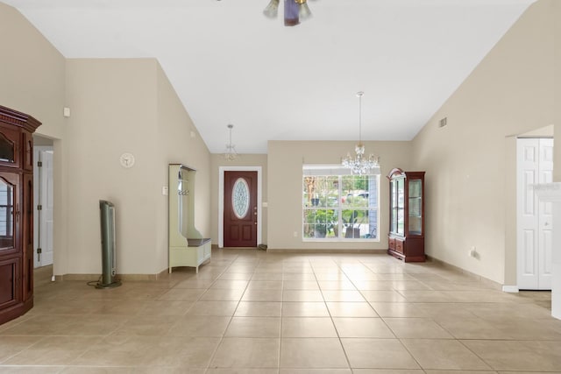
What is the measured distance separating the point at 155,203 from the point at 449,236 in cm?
519

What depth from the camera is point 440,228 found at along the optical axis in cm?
630

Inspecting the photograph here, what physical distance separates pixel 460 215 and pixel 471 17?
3.09 metres

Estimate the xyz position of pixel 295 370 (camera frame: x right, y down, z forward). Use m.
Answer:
(0.11, 1.35, 2.39)

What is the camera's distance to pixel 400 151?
25.5 feet

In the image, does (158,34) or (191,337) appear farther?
(158,34)

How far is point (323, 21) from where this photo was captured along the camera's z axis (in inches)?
167

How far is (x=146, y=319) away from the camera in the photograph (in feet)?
11.2

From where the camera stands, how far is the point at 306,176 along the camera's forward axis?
26.1 ft

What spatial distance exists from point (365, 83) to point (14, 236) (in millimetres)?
5304

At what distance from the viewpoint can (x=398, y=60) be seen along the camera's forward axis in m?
4.93

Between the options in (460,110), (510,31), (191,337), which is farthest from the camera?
(460,110)

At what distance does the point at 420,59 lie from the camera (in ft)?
16.0

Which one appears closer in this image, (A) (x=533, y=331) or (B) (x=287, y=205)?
(A) (x=533, y=331)

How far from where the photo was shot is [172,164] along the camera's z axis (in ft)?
18.4

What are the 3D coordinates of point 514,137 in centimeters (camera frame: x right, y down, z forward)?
(321, -67, 443)

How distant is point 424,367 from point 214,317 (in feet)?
6.77

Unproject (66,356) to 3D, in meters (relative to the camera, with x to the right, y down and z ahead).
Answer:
(-1.74, 1.38, 2.63)

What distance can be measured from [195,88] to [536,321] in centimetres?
572

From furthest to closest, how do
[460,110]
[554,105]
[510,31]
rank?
[460,110], [510,31], [554,105]

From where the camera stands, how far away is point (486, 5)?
3.99 metres

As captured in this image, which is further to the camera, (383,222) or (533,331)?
(383,222)

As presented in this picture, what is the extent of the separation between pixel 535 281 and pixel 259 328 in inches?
157
